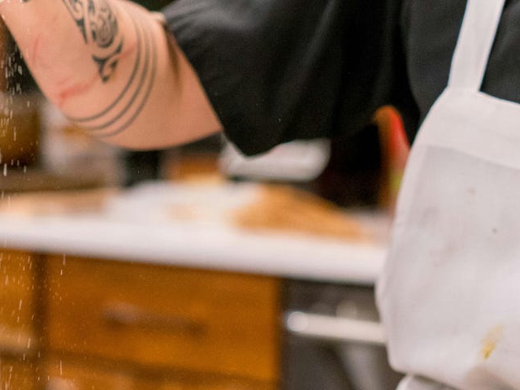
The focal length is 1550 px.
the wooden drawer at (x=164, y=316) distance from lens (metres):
2.61
